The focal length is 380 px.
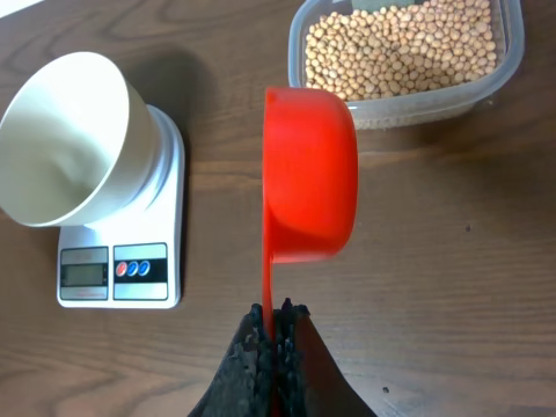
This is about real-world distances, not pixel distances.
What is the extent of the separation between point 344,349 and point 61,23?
1.901ft

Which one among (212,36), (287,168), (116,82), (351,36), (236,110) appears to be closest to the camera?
(287,168)

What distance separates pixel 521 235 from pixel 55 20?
0.646 metres

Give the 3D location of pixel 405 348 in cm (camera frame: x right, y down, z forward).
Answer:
(9.7, 10.6, 28.7)

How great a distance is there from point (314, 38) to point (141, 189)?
0.679 feet

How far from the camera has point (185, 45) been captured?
43.9cm

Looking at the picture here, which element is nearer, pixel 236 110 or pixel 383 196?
pixel 383 196

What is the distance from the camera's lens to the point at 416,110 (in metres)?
0.263

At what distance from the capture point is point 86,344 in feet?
1.272

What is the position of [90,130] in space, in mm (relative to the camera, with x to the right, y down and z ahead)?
(-203, -85, 399)

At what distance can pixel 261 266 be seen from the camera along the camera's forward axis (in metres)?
0.342

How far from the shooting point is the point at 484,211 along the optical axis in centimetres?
29.1

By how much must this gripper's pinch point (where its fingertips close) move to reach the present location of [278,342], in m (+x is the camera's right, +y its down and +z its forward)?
(0.004, -0.005, -0.013)

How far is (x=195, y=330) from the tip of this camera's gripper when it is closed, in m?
0.276

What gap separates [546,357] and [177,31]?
0.476 meters

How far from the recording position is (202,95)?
0.412m

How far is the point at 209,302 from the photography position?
13.79 inches

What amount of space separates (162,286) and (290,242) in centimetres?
28.2

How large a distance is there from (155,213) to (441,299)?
0.265 meters

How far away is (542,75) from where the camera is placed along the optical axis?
301mm

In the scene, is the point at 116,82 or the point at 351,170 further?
the point at 116,82

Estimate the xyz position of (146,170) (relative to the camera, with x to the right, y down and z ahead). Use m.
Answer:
(-0.123, -0.035, 0.347)

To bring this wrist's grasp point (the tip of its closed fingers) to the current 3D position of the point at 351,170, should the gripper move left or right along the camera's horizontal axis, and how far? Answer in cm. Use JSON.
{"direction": "right", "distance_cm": 2.3}

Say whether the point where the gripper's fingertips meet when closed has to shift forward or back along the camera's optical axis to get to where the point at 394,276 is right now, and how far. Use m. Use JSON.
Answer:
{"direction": "forward", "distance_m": 0.207}

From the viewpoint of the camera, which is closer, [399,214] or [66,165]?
[399,214]

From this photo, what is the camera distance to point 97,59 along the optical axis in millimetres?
332

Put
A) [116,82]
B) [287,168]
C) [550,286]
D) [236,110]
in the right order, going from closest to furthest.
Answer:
[287,168] → [550,286] → [116,82] → [236,110]
